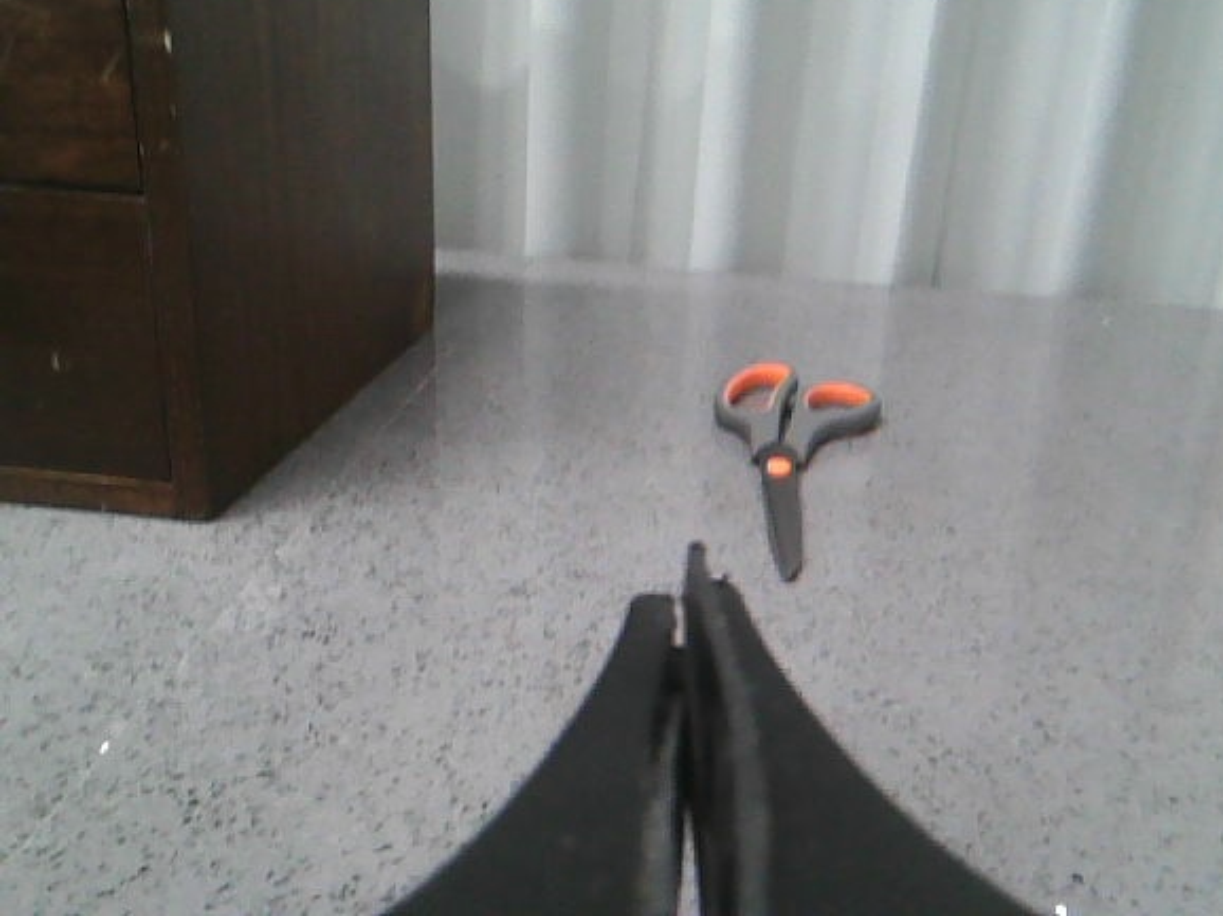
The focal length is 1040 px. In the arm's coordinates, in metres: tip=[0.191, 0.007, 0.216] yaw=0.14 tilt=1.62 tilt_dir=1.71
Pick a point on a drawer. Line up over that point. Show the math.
Drawer: at (81, 409)
Spot straight below the gripper: below the image
Offset right in the image ≈ -0.198 m
Offset up in the image ≈ 0.227 m
Image right, in the arm's axes = (cos(yaw), sin(yaw)) = (cos(0.14), sin(0.14)) = (0.990, 0.140)
Image up, in the arm's axes = (-sin(yaw), cos(yaw)) = (-0.140, 0.990)
Move = offset right × image right + offset up × image up = -0.198 × (0.990, 0.140) + 0.227 × (-0.140, 0.990) = (-0.228, 0.197) m
New position = tip + move = (0.191, 0.007) + (-0.228, 0.197) = (-0.037, 0.204) m
Distance to move = √((-0.228)² + 0.197²) = 0.301 m
Lined up before moving (within 0.02 m)? 0.301 ≥ 0.02, so no
